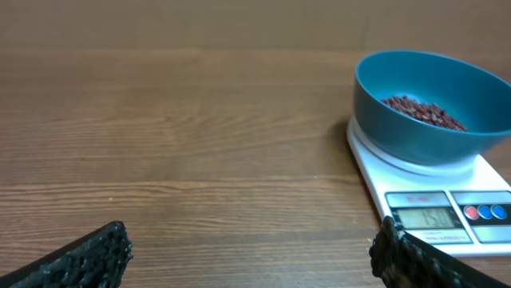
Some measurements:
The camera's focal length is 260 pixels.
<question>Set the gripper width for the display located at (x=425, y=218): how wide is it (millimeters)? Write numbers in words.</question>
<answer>Twenty-one millimetres</answer>
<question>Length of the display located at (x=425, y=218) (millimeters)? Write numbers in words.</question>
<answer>Fifty-two millimetres</answer>
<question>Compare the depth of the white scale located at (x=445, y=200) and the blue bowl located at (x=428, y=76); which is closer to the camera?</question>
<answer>The white scale</answer>
